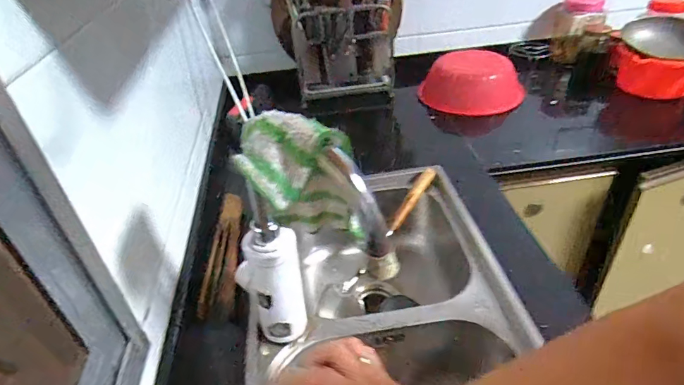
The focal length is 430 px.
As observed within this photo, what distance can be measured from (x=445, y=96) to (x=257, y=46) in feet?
1.821

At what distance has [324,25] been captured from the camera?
1.090 metres

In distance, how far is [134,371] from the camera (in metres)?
0.474

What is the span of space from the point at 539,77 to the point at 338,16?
624mm

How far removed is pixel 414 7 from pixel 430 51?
159 millimetres

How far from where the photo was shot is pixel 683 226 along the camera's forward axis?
106.5cm

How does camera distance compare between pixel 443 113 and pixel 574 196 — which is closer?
pixel 574 196

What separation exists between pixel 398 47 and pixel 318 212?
940 millimetres

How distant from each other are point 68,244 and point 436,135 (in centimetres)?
111.9

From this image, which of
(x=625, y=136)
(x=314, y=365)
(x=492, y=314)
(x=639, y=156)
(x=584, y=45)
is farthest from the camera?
(x=625, y=136)

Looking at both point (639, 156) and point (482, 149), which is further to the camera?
point (482, 149)

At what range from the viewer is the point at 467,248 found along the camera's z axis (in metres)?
0.738

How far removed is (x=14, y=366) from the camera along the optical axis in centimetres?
49.9

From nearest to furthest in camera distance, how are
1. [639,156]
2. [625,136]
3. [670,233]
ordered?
[639,156] → [670,233] → [625,136]

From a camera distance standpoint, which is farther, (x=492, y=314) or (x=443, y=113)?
(x=443, y=113)

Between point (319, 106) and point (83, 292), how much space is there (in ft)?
2.985

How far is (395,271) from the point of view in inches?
14.80

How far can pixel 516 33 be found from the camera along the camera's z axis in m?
1.300

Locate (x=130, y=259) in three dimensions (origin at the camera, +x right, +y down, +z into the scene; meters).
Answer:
(-0.252, 0.080, 0.514)

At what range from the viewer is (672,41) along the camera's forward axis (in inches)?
45.81

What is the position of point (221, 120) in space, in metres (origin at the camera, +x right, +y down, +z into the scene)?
(-0.281, -0.168, 1.005)

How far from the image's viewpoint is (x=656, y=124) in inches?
53.06

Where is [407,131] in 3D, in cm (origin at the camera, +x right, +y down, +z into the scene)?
(20.1, -18.8, 132.9)
